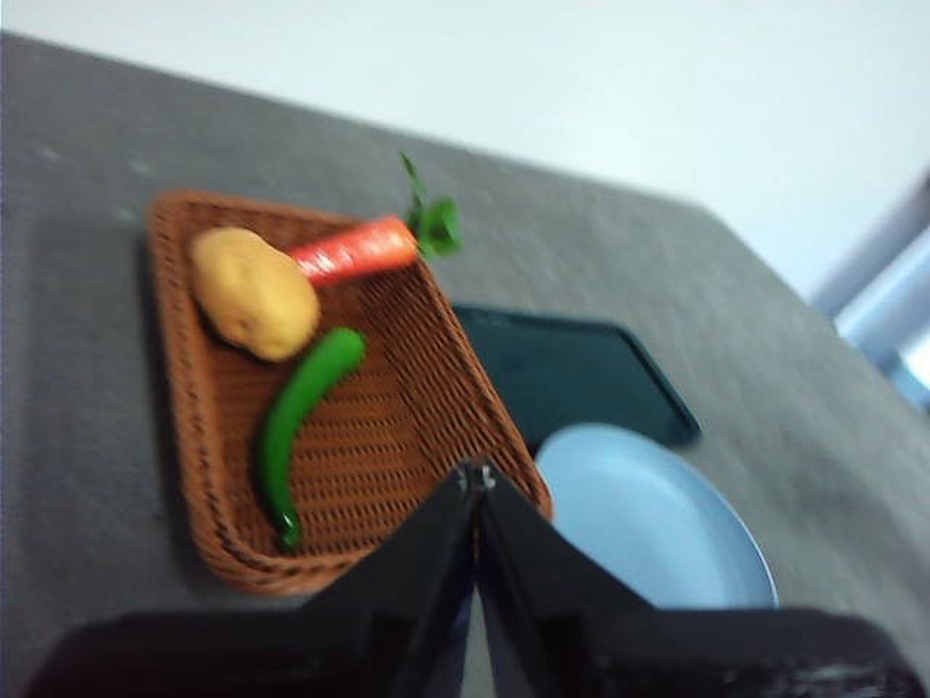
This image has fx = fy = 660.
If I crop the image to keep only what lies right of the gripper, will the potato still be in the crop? no
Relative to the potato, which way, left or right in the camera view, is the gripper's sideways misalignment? right
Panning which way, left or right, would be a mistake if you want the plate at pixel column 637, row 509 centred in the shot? left
